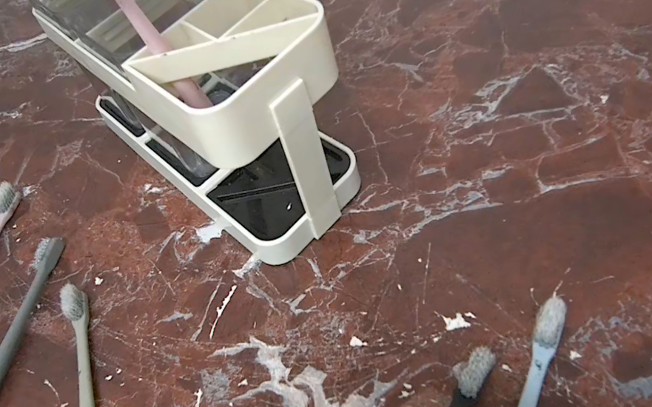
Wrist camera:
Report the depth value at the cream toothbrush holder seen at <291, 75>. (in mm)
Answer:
226
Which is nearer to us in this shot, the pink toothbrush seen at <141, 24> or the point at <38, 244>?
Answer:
pink toothbrush seen at <141, 24>
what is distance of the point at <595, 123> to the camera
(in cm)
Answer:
30.7
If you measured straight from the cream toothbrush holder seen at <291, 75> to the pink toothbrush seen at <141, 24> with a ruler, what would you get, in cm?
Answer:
7.6
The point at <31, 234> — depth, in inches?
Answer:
13.7
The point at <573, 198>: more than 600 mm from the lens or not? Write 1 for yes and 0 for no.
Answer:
0
